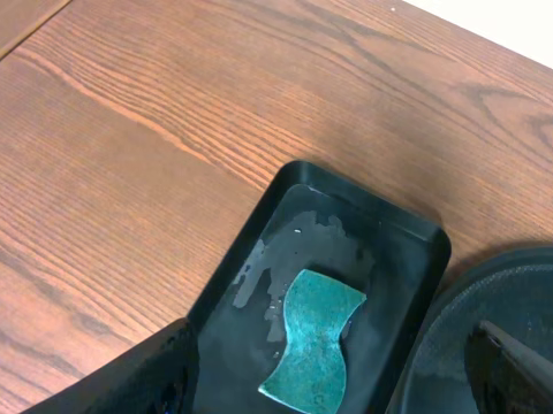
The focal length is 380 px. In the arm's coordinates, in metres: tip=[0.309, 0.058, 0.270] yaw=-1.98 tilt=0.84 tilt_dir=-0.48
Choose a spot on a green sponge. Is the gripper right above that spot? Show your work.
Green sponge: pixel (313, 339)
Spot straight below the gripper: (306, 352)
Error right in the image ≈ 0.006 m
Error up in the image ≈ 0.010 m
Image right, in the arm's axes = (cos(yaw), sin(yaw)) = (cos(-1.98), sin(-1.98)) = (-0.398, -0.917)
Image up, in the arm's axes = (-sin(yaw), cos(yaw)) = (0.917, -0.398)
Move = error right × image right + error up × image up = 0.006 × (-0.398, -0.917) + 0.010 × (0.917, -0.398) = (0.007, -0.009) m
New position = tip + move = (0.309, 0.058) + (0.007, -0.009) = (0.316, 0.049) m
Distance to move = √(0.007² + (-0.009)²) = 0.011 m
Lined up (within 0.02 m)? 0.011 < 0.02, so yes
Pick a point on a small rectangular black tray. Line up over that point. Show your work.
Small rectangular black tray: pixel (411, 248)
Spot straight below the gripper: (306, 352)
Error right in the image ≈ 0.108 m
Error up in the image ≈ 0.103 m
Image right, in the arm's axes = (cos(yaw), sin(yaw)) = (cos(-1.98), sin(-1.98)) = (-0.398, -0.917)
Image up, in the arm's axes = (-sin(yaw), cos(yaw)) = (0.917, -0.398)
Move = error right × image right + error up × image up = 0.108 × (-0.398, -0.917) + 0.103 × (0.917, -0.398) = (0.051, -0.140) m
New position = tip + move = (0.309, 0.058) + (0.051, -0.140) = (0.360, -0.082) m
Distance to move = √(0.051² + (-0.140)²) = 0.149 m
Lined up before moving (within 0.02 m)? 0.149 ≥ 0.02, so no
